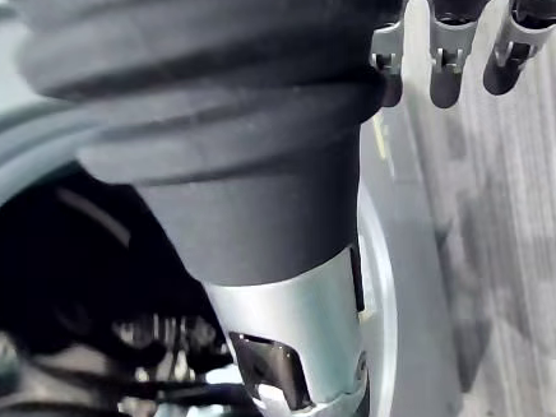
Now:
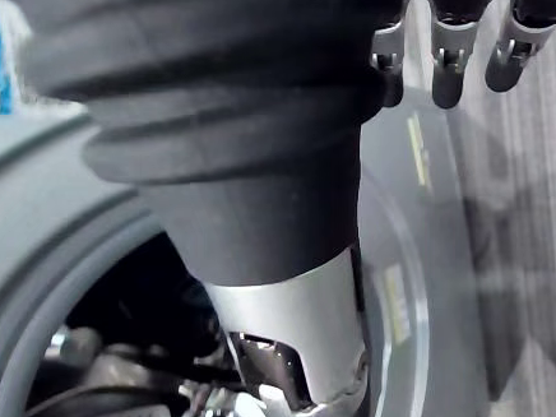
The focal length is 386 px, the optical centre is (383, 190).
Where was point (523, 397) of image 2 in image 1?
[494, 383]
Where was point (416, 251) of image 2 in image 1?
[379, 226]
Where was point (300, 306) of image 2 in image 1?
on the gripper
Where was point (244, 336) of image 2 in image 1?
on the gripper
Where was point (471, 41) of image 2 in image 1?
on the gripper
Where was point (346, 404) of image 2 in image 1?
on the gripper
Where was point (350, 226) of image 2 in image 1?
on the gripper
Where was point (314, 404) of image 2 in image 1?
on the gripper
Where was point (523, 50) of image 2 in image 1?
on the gripper
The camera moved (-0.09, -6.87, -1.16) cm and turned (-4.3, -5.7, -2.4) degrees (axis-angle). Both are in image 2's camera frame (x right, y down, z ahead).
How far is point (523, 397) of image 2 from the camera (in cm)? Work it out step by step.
In image 1: (494, 383)
Lens distortion: small
Corrected for the turn = (494, 383) rotated by (4.3, 5.7, 2.4) degrees = (525, 359)
Shift in y = 359 - 397 = -38 px
Pixels from centre = 359 - 190 = 169 px
Depth = (focal length × move down - pixels from centre × move ahead) / shift = (386 × (-6.87) - 169 × (-1.16)) / (-38) = (-2651.82 - (-196.04)) / (-38) = -2455.78 / (-38) = 64.6 cm
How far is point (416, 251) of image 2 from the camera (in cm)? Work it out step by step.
In image 1: (379, 226)
Lens distortion: small
Corrected for the turn = (379, 226) rotated by (4.3, 5.7, 2.4) degrees = (417, 198)
Shift in y = 198 - 251 = -53 px
Pixels from centre = 198 - 190 = 8 px
Depth = (focal length × move down - pixels from centre × move ahead) / shift = (386 × (-6.87) - 8 × (-1.16)) / (-53) = (-2651.82 - (-9.28)) / (-53) = -2642.54 / (-53) = 49.9 cm
